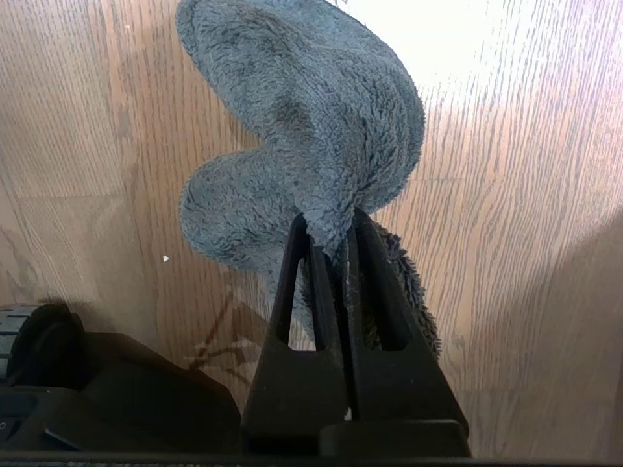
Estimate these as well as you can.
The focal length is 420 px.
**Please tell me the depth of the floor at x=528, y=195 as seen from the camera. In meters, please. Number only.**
0.486

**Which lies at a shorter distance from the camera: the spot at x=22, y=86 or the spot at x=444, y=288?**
spot at x=22, y=86

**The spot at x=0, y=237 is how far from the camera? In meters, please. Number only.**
0.473

